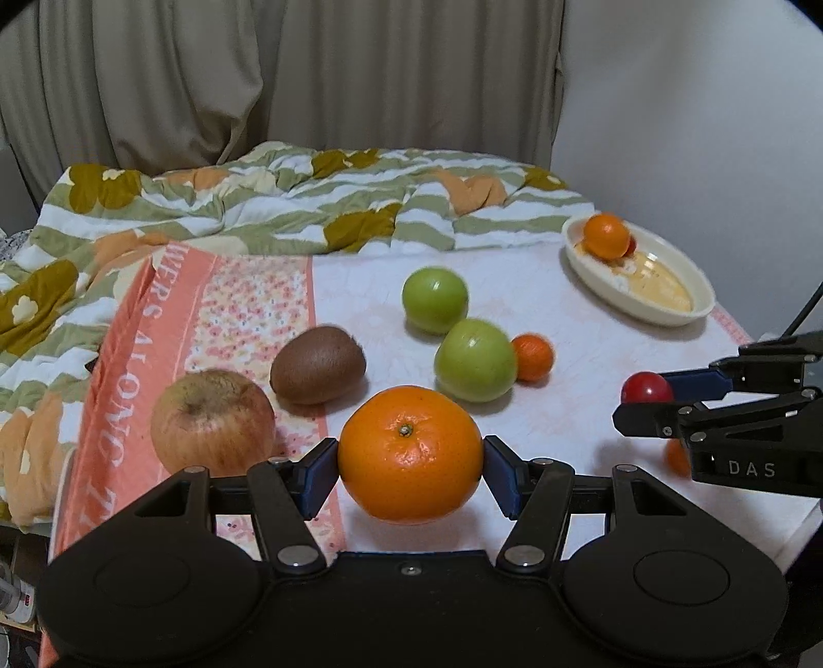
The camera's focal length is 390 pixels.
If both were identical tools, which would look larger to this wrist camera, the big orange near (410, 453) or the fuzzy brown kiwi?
The big orange.
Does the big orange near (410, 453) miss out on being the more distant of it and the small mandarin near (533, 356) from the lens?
Yes.
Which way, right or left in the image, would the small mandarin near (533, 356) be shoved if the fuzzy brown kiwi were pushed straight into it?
Right.
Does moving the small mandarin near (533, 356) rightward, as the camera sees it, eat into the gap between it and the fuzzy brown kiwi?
No.
